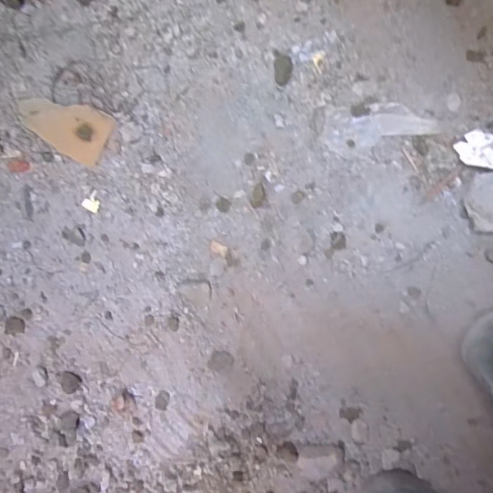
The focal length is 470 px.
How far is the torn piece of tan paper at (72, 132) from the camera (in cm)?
50.7
